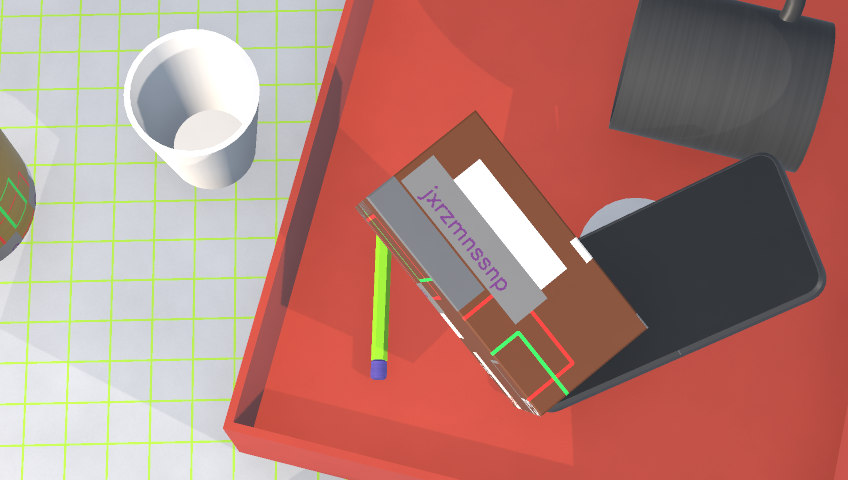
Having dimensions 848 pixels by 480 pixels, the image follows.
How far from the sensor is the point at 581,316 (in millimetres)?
765

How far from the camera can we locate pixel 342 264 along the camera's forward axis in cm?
89.0

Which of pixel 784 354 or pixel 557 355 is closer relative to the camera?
pixel 557 355

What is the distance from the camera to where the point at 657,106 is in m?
0.85

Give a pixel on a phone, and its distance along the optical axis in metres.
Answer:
(704,266), 0.826 metres

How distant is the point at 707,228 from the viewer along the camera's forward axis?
829 millimetres

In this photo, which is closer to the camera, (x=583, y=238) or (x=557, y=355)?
(x=557, y=355)

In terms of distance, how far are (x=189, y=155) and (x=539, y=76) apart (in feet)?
0.68

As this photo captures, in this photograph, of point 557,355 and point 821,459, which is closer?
point 557,355

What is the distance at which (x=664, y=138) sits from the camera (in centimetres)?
87.0

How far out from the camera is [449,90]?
36.06 inches

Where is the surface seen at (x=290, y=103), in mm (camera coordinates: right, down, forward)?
(-72, -74, 917)

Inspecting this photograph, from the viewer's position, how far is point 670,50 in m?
0.84

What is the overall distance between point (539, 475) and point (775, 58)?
239 millimetres

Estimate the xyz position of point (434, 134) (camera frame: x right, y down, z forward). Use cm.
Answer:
(0.6, -5.6, 90.9)

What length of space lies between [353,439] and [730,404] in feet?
0.64

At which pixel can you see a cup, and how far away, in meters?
(196, 105), 0.904 meters

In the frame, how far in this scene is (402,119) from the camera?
2.991 ft

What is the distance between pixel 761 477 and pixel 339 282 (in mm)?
238
